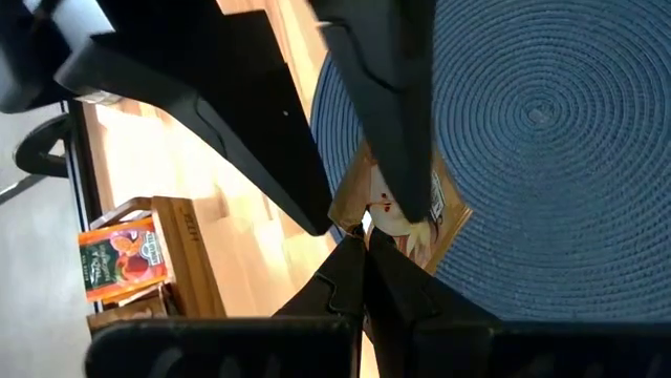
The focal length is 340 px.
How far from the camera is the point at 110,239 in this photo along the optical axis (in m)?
0.313

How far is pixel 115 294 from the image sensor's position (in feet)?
0.982

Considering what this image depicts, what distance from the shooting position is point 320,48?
32.3 cm

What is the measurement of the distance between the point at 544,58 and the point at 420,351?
270 millimetres

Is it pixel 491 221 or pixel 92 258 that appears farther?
pixel 92 258

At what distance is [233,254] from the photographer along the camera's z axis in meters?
0.340

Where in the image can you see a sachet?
(404,214)

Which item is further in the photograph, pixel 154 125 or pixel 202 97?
pixel 154 125

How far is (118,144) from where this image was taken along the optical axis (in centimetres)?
41.8

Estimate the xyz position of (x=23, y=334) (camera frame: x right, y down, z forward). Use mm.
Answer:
(-1722, 780, 1846)

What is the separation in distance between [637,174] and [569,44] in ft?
0.336

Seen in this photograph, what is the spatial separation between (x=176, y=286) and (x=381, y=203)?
264 millimetres

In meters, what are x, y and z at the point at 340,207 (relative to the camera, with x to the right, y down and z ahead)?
(0.001, 0.005, 0.105)

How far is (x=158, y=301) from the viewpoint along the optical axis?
0.309 metres

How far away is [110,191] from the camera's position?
417 mm

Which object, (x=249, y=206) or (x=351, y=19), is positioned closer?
(x=351, y=19)

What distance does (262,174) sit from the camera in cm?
9.5

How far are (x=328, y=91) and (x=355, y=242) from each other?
243 millimetres
